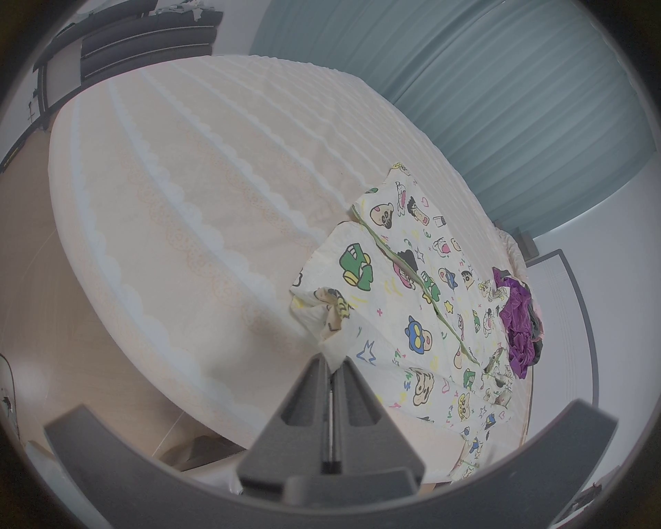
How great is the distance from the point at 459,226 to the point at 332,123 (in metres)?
0.447

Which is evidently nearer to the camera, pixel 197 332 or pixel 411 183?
pixel 197 332

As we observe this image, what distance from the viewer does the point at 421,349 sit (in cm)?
19.5

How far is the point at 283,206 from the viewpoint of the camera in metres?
0.175

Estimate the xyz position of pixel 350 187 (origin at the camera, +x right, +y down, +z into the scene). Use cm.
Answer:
(3.1, -11.2, 24.6)

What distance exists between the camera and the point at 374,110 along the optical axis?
0.542m

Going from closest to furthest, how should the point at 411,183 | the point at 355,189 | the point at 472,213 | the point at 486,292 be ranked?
the point at 355,189 < the point at 411,183 < the point at 486,292 < the point at 472,213

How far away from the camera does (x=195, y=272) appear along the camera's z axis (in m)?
0.112

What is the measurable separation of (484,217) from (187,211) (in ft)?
4.195

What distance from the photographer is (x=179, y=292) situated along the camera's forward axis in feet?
0.335

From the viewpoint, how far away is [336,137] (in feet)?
0.952

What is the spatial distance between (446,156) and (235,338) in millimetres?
1711

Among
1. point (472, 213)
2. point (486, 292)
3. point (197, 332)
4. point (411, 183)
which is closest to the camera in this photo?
point (197, 332)

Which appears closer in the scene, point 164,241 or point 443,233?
point 164,241

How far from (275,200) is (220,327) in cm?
12.7

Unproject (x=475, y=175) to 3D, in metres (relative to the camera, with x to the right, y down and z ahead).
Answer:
(1.187, -0.726, 1.105)

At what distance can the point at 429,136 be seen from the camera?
1111mm

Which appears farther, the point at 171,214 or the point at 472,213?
the point at 472,213

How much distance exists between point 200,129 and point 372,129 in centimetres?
42.9

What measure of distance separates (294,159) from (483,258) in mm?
652

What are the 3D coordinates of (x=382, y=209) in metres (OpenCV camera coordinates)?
(0.078, -0.082, 0.255)

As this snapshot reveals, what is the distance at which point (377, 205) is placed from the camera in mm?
254

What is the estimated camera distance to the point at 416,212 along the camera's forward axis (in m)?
0.319
